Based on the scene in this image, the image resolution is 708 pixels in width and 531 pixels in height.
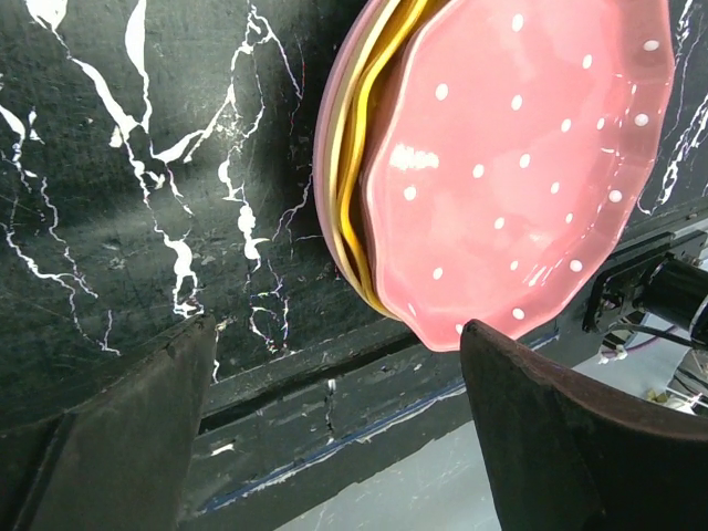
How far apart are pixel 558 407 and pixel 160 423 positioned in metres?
0.08

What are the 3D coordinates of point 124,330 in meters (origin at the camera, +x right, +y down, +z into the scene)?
(-0.104, 0.029, 0.213)

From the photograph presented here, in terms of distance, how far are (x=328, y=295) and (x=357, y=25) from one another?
14.4cm

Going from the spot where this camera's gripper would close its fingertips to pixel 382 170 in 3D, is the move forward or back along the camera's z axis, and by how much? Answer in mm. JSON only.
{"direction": "forward", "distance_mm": 40}

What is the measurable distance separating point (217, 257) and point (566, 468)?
0.18 meters

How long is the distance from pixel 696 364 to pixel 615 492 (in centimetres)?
86.1

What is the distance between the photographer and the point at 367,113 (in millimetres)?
177

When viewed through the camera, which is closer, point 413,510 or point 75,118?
point 75,118

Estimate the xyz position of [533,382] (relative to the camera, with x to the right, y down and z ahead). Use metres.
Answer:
(0.035, 0.023, 0.094)

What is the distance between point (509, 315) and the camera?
0.28 metres

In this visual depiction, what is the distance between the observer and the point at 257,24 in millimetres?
189

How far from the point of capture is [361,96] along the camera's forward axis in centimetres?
16.9

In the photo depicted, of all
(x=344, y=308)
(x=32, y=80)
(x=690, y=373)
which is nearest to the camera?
(x=32, y=80)

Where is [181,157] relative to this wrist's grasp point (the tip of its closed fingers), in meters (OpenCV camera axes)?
(-0.065, -0.063, 0.046)

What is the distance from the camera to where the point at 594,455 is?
0.234 ft

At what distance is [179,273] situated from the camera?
21.7 cm

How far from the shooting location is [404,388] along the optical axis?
362 mm

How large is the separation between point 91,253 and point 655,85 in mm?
287

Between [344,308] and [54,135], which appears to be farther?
[344,308]

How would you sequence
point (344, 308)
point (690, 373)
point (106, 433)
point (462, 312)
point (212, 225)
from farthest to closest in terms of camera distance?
point (690, 373) → point (344, 308) → point (462, 312) → point (212, 225) → point (106, 433)

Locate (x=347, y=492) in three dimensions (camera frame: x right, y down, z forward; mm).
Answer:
(-5, 181, 378)

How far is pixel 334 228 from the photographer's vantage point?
0.20 meters

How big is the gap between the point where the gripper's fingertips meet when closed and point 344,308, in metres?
0.14

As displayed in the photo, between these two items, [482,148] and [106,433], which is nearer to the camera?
[106,433]

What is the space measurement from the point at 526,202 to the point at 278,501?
0.845ft

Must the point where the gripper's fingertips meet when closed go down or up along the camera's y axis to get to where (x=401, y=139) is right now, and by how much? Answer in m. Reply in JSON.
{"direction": "up", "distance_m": 0.070}

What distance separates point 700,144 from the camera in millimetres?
456
